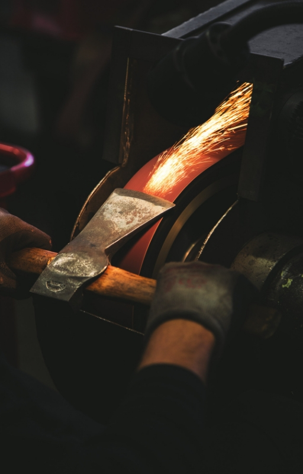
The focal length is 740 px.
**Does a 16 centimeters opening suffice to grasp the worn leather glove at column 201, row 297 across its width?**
yes

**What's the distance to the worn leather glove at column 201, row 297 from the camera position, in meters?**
0.876

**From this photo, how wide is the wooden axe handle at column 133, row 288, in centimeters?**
3.2

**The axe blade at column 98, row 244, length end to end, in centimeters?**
20.9

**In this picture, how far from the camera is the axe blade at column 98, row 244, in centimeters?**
105.3

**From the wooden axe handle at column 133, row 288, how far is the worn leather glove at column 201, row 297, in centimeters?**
12.0

